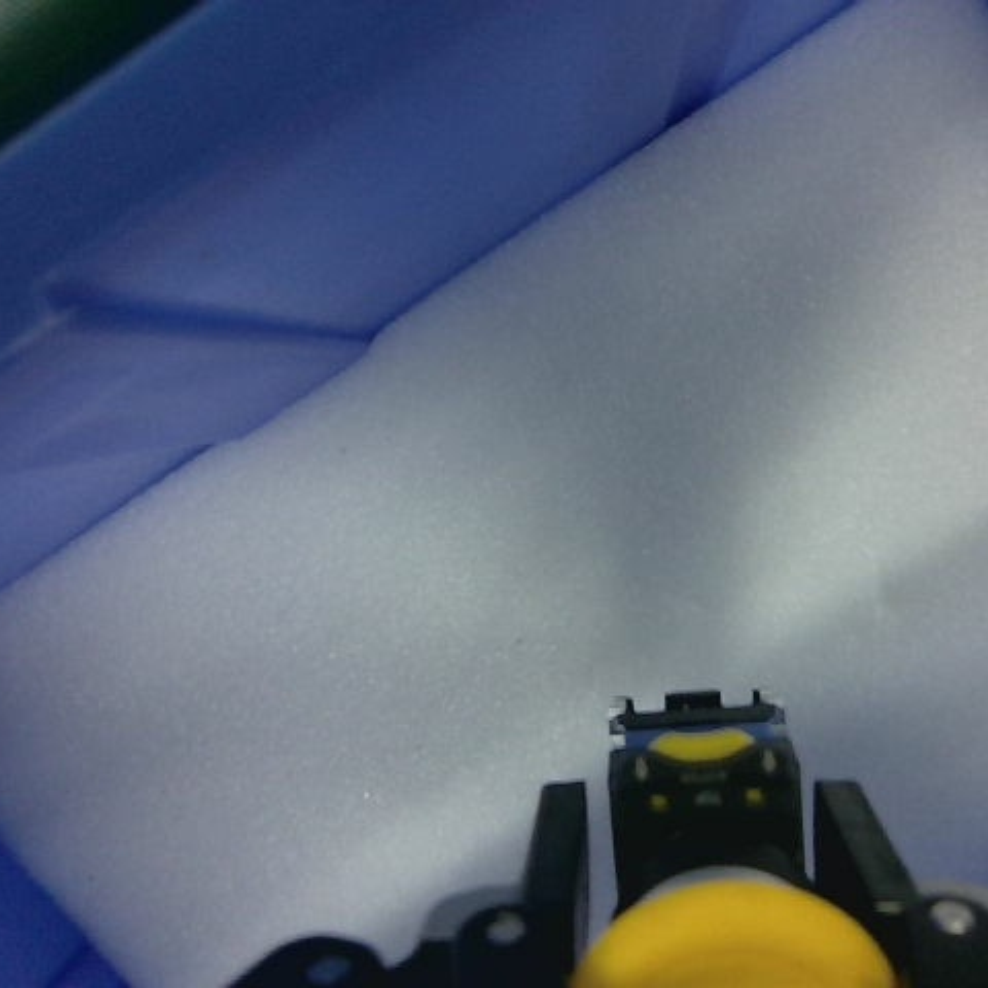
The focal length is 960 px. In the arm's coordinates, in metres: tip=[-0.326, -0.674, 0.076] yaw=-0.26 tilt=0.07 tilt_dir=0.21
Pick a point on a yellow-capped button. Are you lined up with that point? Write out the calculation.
Yellow-capped button: pixel (707, 937)
Spot straight below the gripper: (664, 719)
Gap right in the image ≈ -0.006 m, after correcting for the viewing angle (in raw pixels, the point is right of the landing spot)
Gap up in the image ≈ 0.011 m, after correcting for the viewing angle (in raw pixels, the point is below the landing spot)
Image right, in the arm's axes = (cos(yaw), sin(yaw)) = (cos(-0.26), sin(-0.26)) = (0.966, -0.257)
Image up, in the arm's axes = (-sin(yaw), cos(yaw)) = (0.257, 0.966)
Move = gap right × image right + gap up × image up = -0.006 × (0.966, -0.257) + 0.011 × (0.257, 0.966) = (-0.003, 0.012) m
New position = tip + move = (-0.326, -0.674) + (-0.003, 0.012) = (-0.329, -0.662) m
Length of the move = √((-0.003)² + 0.012²) = 0.012 m
Lined up (within 0.02 m)? 0.012 < 0.02, so yes
